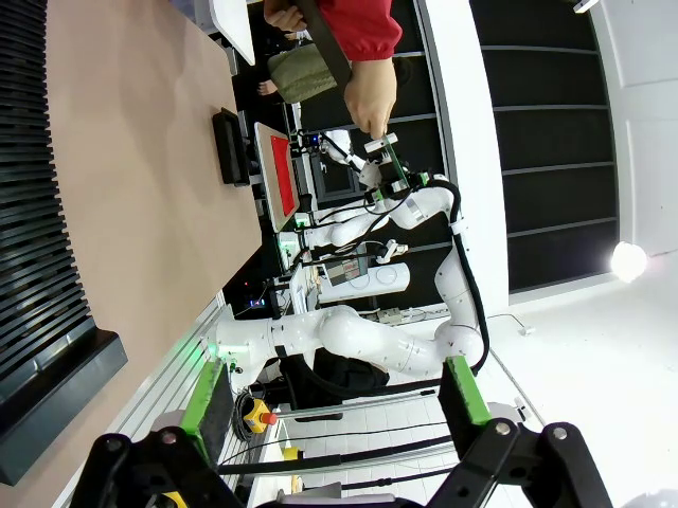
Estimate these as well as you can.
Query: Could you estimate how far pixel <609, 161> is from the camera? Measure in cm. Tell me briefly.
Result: Pixel <609, 161> lies at roughly 464.5 cm from the camera.
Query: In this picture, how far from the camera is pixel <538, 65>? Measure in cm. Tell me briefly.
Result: Pixel <538, 65> lies at roughly 428.8 cm from the camera.
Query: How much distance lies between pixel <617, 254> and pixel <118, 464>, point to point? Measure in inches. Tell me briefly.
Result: Measured in 3D, the distance from pixel <617, 254> to pixel <118, 464> is 136.3 in.
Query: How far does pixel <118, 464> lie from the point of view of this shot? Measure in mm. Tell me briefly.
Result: Measured from the camera, pixel <118, 464> is 80 mm away.
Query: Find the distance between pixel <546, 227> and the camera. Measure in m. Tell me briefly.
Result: Pixel <546, 227> has a depth from the camera of 4.928 m.
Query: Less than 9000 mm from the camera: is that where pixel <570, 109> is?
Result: Yep
